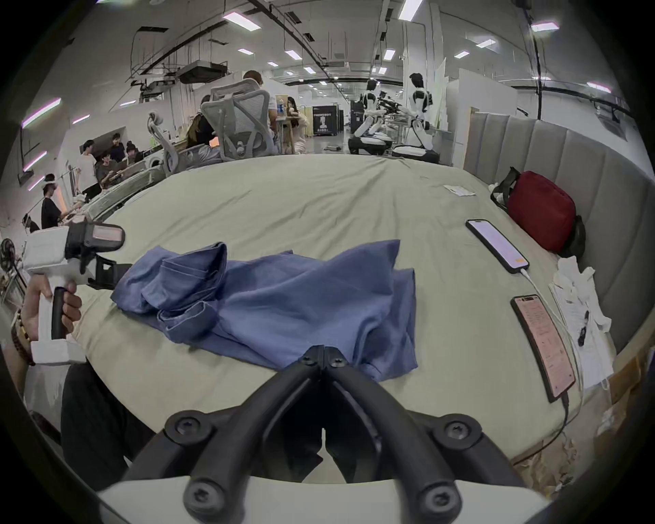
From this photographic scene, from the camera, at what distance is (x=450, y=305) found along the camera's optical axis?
202 mm

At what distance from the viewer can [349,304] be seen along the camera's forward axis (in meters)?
0.164

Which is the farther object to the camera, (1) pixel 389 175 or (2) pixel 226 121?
(2) pixel 226 121

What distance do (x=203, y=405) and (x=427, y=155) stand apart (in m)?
3.086

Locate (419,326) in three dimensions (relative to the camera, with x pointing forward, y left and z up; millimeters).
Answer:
(185, -98, -68)

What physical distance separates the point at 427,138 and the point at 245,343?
3.210 meters

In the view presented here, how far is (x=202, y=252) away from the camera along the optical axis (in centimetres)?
18.7

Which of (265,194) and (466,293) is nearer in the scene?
(466,293)

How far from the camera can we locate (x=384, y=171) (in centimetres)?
64.7

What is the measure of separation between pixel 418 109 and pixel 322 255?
290.1 cm

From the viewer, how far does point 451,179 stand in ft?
2.034

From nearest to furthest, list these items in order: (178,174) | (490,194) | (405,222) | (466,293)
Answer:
(466,293) → (405,222) → (490,194) → (178,174)

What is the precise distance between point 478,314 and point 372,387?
207 millimetres

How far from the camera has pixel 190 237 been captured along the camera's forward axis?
325 mm

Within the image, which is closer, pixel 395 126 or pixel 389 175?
pixel 389 175

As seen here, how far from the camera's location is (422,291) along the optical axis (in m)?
0.221

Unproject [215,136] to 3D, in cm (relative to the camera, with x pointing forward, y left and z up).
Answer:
(136.0, 104.4, 116.2)

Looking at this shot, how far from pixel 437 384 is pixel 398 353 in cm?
5.4

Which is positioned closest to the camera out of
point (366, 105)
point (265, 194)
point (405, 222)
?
point (405, 222)

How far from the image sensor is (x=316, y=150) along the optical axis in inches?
151.39

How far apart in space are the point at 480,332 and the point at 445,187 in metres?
0.531

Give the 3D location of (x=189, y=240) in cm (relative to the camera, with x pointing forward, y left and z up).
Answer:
(31.7, 27.0, 4.3)

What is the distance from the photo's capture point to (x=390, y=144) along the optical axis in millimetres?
3235
